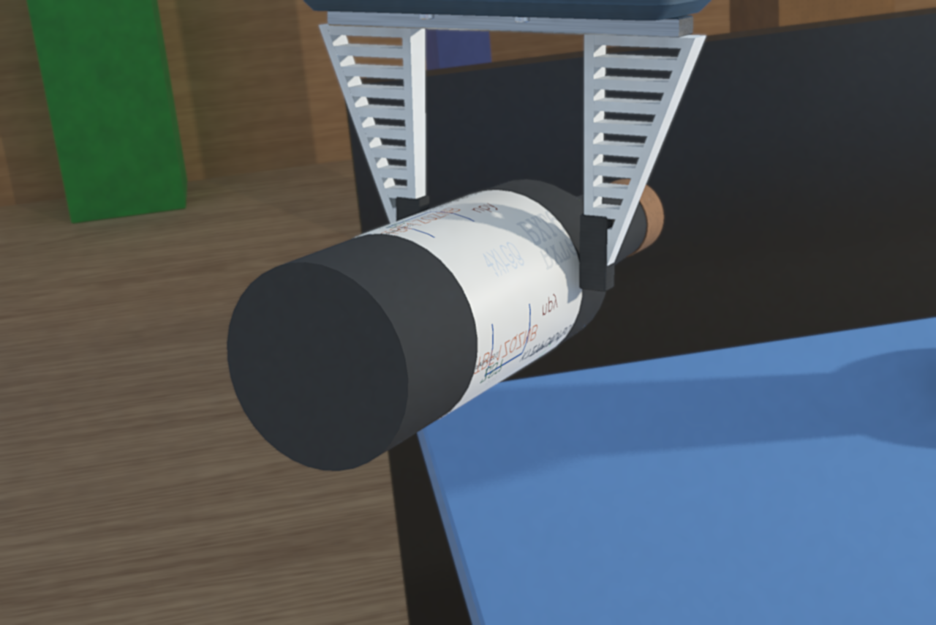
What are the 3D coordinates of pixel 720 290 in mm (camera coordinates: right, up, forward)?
(208, 18, 1217)

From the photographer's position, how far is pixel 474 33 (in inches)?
104.10

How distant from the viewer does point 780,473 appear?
85.8cm

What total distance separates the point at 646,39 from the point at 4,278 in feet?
9.151

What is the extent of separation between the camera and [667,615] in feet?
2.424

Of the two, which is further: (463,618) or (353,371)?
(463,618)

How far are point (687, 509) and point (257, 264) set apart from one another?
2.250 m

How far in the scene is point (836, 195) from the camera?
1.202 m

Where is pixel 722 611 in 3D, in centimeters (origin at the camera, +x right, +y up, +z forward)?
(12.7, -14.9, 73.8)

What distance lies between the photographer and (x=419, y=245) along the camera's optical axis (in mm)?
430

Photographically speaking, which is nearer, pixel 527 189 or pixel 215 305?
pixel 527 189

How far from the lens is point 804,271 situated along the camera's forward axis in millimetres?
1223

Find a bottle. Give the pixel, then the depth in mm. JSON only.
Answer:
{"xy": [414, 319], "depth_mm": 402}

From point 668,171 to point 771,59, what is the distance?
0.382ft

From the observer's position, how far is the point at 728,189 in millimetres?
1185

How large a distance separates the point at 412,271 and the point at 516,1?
0.096 meters

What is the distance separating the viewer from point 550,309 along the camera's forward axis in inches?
18.60
